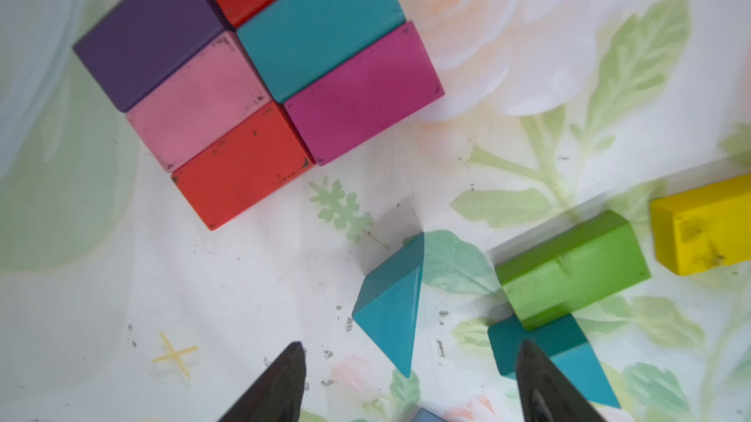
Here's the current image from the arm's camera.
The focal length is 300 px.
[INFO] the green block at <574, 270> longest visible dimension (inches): 2.4
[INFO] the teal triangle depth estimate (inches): 5.0
